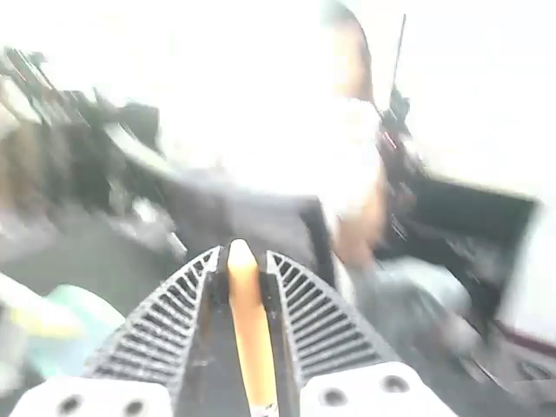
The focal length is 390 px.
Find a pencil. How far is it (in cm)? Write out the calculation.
Location: (249, 339)
Edge pixels: (234, 331), (268, 326)
Size in the image = √((268 - 234)² + (331 - 326)²) = 34 px
Physical size ≈ 1.2 cm
Distance = focal length · physical size / size in the image = 390 · 1.2 / 34 = 13.8 cm
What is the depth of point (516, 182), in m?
1.165
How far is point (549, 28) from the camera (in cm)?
101.5
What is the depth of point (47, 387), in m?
0.075
